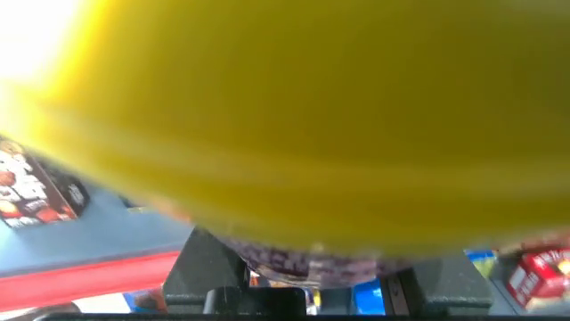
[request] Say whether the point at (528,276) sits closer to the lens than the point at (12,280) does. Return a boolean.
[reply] False
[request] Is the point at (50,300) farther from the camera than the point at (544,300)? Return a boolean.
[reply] False
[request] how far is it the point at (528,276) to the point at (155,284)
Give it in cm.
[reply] Taking depth into account, the point at (528,276) and the point at (155,284) are 71.9 centimeters apart.
